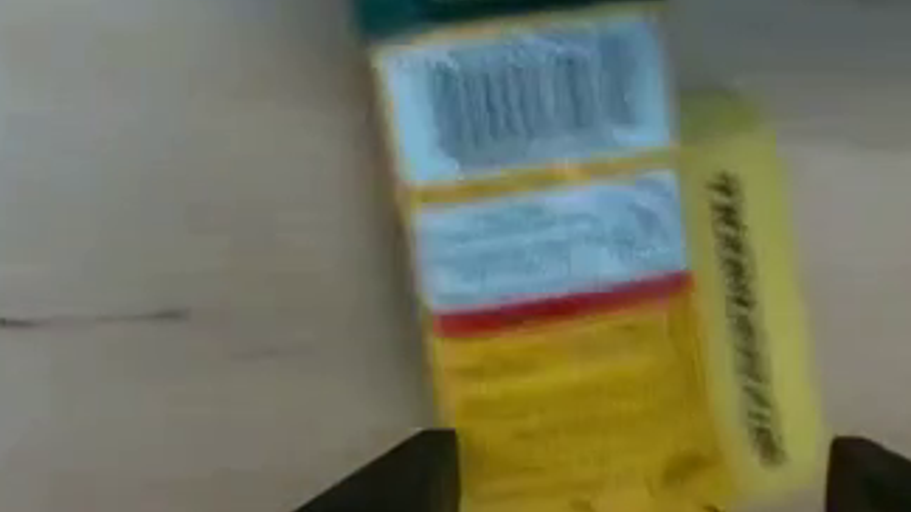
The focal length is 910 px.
What's the minimum gripper opening that fits around the pale label? 0.5 inches
The pale label: how long? 1.3 inches
depth from camera for the pale label 4.3 inches
